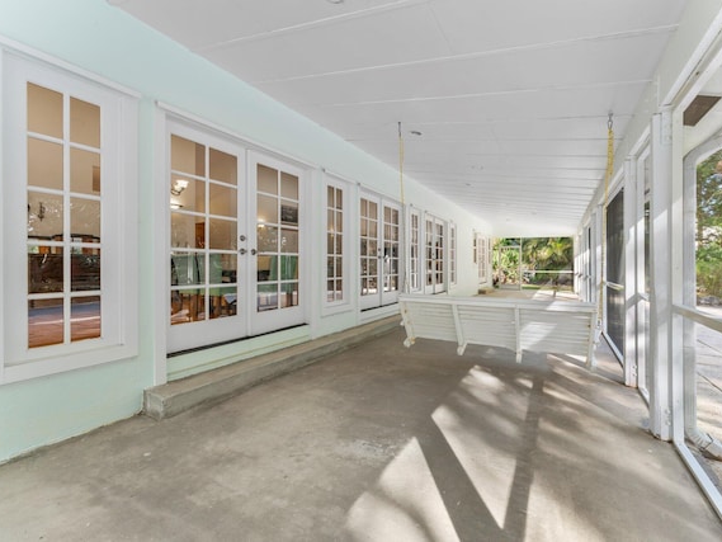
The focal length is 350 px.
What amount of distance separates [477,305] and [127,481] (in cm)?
267

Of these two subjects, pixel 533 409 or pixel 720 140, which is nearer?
pixel 720 140

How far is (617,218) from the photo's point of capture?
4.27 meters

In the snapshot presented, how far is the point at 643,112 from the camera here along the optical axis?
2.73m

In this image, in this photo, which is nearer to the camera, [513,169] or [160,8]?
[160,8]

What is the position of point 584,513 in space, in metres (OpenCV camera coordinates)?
(1.00, 1.08, 1.51)

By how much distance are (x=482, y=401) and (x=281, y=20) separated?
10.4ft

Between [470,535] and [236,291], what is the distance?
9.12ft

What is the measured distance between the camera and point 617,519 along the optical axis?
147cm

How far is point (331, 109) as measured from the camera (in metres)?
3.83

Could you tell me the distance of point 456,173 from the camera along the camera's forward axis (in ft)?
19.8

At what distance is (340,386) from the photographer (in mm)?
3213

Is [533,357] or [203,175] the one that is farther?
[533,357]

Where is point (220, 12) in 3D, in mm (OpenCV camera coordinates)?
(-937, -1733, 2369)

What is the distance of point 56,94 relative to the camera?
2251 mm

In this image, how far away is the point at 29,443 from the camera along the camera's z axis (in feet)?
6.83

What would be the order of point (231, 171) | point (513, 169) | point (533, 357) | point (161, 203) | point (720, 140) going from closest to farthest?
point (720, 140) → point (161, 203) → point (231, 171) → point (533, 357) → point (513, 169)

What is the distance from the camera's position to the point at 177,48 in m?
2.82

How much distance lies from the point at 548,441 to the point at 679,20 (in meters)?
2.64

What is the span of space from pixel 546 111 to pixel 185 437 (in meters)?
4.11

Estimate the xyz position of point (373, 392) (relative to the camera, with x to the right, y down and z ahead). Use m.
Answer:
(0.12, 1.07, 3.05)

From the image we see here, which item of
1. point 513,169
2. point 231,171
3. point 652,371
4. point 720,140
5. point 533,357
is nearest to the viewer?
point 720,140

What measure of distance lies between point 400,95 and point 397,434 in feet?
9.65
